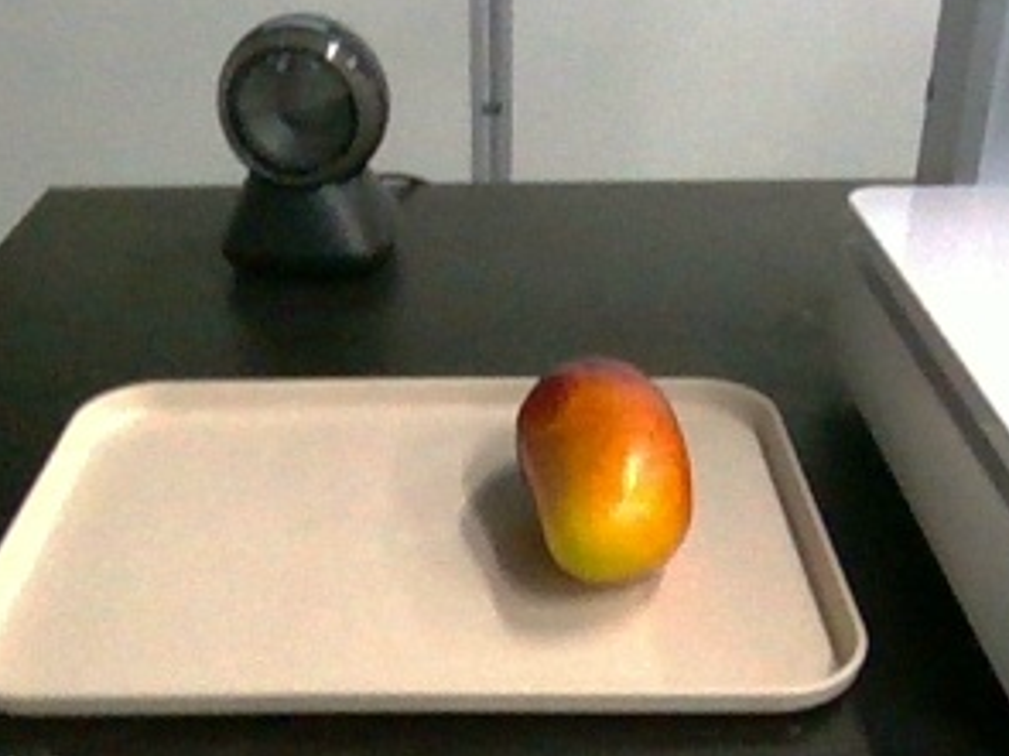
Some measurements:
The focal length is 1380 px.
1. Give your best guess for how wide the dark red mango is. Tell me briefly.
Edge to edge, the dark red mango spans 5.7 centimetres.
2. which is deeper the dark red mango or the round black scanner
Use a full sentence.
When the dark red mango and the round black scanner are compared by camera distance, the farther is the round black scanner.
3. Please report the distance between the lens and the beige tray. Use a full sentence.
The distance between the lens and the beige tray is 49.7 centimetres.
